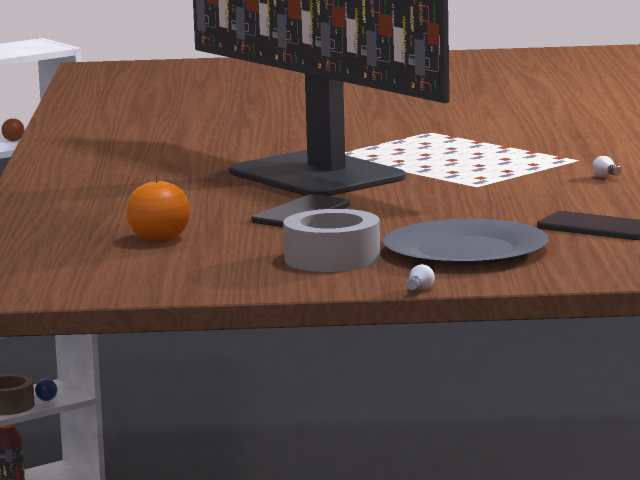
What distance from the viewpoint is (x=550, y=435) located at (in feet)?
14.993

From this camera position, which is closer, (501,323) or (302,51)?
(302,51)

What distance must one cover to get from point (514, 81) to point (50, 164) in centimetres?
89.3

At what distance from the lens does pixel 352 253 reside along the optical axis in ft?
8.717

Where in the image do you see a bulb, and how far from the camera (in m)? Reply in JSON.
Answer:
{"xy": [420, 278], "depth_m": 2.552}

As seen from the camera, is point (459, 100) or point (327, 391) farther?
point (327, 391)

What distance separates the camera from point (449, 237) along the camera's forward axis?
109.43 inches

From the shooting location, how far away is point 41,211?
2.987 meters

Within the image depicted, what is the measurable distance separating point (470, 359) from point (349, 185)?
207.8cm

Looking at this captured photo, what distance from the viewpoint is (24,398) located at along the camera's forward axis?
4244 millimetres

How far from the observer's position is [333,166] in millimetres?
3122

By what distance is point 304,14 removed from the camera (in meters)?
3.090

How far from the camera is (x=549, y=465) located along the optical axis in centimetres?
440.4

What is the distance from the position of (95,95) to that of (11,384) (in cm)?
79.1

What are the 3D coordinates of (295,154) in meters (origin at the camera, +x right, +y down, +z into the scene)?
(-0.035, -0.123, 3.231)

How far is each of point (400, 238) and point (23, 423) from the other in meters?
2.149

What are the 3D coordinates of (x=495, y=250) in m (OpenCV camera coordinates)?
(0.212, 0.013, 2.714)

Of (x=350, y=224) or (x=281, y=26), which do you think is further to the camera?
(x=281, y=26)
